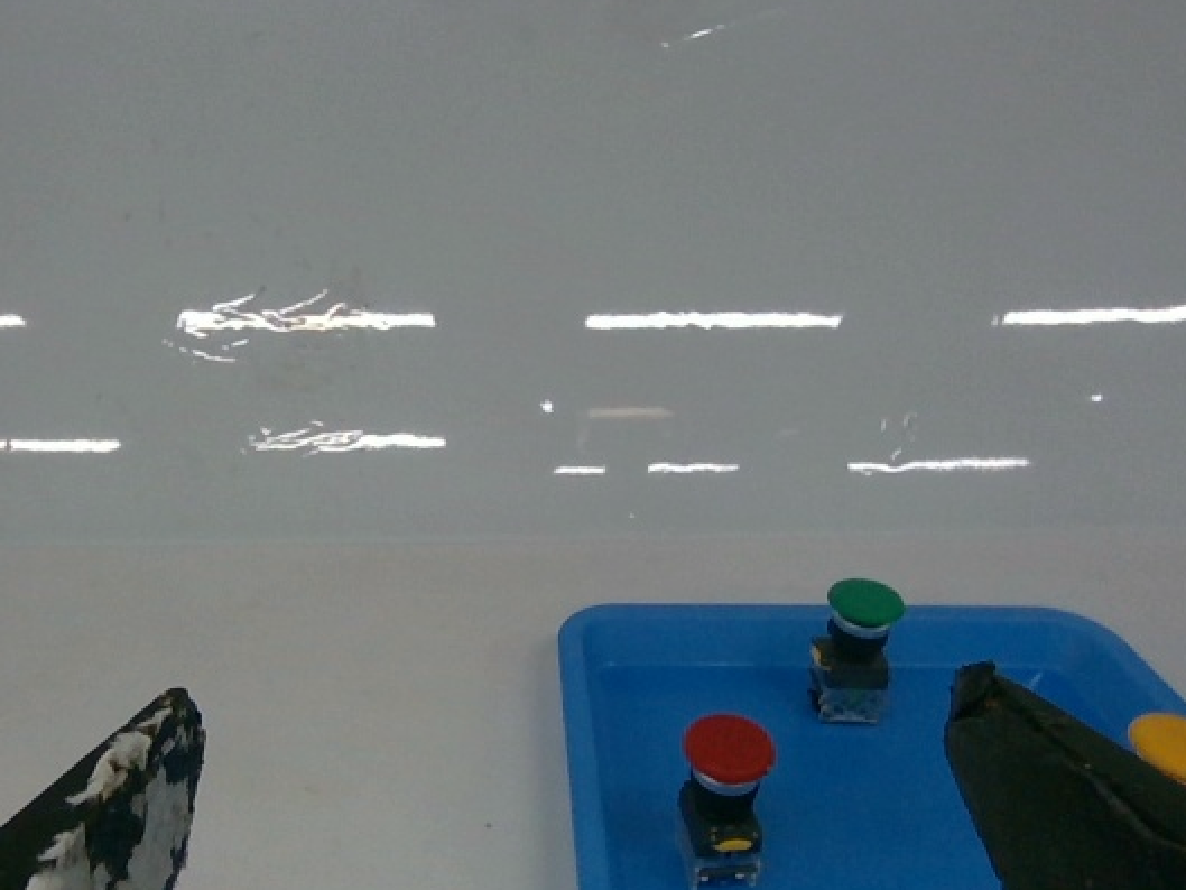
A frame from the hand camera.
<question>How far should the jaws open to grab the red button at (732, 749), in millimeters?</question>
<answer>approx. 37 mm</answer>
